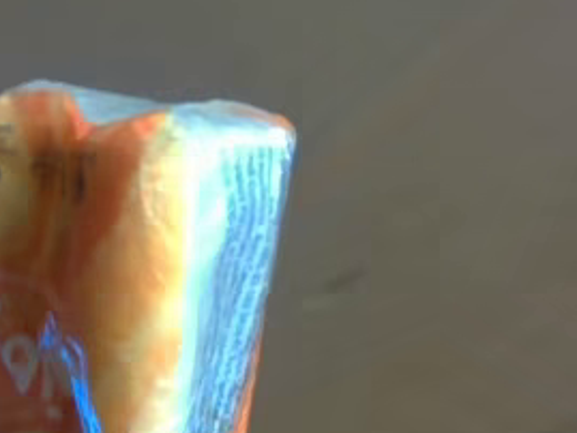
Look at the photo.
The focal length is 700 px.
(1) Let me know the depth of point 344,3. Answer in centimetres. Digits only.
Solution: 20.6
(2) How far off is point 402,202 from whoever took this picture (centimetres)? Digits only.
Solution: 23.2
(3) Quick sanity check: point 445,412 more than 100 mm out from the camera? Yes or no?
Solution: Yes.
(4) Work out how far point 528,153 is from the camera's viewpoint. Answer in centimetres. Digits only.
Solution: 22.3
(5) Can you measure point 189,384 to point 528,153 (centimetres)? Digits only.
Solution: 17.1
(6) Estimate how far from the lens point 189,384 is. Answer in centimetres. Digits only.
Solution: 7.7
